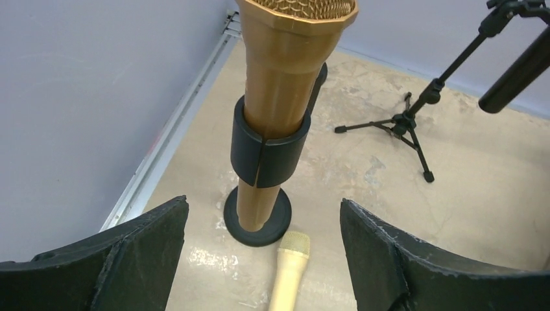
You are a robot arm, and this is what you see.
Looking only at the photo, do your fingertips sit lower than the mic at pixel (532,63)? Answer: yes
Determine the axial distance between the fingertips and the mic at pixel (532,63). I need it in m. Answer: 0.244
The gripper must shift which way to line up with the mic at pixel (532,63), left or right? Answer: right
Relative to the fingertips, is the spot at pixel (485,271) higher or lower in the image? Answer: lower
